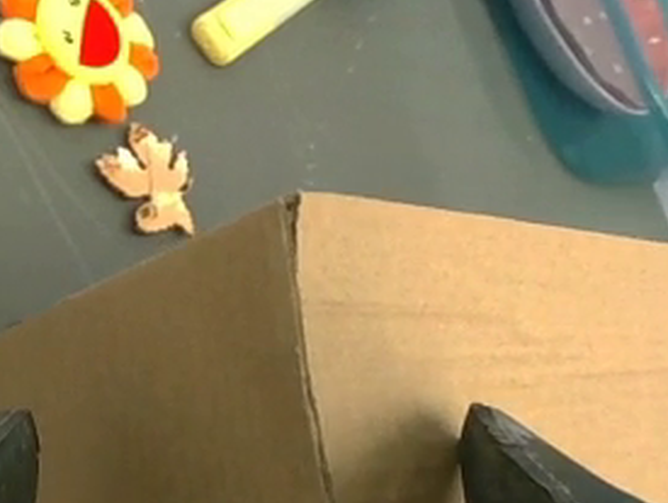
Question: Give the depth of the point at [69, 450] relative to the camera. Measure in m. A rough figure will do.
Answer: ~0.16 meters

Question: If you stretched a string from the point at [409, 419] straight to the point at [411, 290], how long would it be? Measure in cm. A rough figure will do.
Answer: ~2 centimeters

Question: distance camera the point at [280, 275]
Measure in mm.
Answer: ~135 millimeters

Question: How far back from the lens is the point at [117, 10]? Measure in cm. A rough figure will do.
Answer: ~36 centimeters

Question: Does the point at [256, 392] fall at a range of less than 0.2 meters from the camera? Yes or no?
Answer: yes

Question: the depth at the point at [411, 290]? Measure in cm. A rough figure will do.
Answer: ~15 centimeters

